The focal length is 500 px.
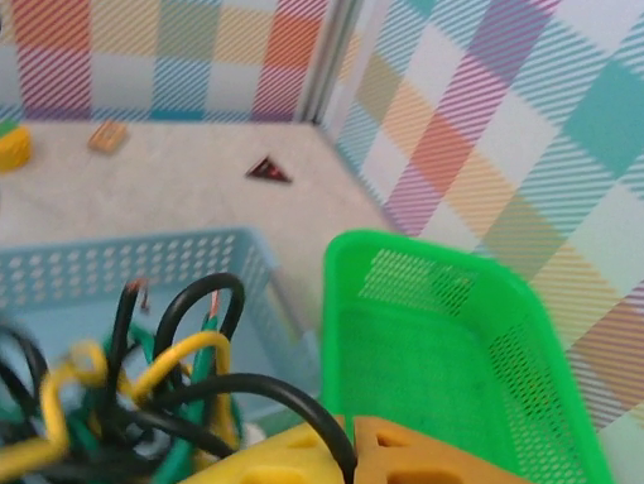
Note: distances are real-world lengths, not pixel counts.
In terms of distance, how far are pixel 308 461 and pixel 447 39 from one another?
689mm

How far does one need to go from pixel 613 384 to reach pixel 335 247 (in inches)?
13.30

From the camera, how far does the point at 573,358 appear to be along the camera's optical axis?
55.5cm

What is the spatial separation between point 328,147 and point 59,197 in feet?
1.411

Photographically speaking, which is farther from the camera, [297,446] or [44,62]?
[44,62]

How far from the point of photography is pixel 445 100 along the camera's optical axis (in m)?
0.682

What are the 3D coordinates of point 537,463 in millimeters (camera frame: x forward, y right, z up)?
(480, 217, -223)

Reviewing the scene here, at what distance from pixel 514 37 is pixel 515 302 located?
1.025 ft

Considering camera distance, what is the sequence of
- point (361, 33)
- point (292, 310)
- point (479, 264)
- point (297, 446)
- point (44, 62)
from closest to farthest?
1. point (297, 446)
2. point (292, 310)
3. point (479, 264)
4. point (44, 62)
5. point (361, 33)

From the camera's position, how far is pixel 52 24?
66.0cm

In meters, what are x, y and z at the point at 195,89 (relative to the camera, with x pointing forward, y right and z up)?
(0.818, -0.204, 0.246)

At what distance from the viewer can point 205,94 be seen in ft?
2.729

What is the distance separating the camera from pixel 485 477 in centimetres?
6.5

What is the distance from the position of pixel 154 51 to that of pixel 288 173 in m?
0.262

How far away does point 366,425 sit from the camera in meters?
0.084

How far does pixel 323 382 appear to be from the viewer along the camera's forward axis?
1.336ft

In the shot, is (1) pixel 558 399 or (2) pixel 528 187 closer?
(1) pixel 558 399

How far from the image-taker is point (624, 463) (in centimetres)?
51.5

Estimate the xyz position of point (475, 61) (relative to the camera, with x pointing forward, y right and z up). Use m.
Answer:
(0.631, 0.196, 0.230)

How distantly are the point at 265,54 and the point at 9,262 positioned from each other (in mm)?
545

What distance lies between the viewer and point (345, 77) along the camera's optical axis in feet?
2.851

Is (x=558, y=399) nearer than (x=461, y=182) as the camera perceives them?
Yes

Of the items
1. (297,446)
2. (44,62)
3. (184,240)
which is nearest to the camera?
(297,446)
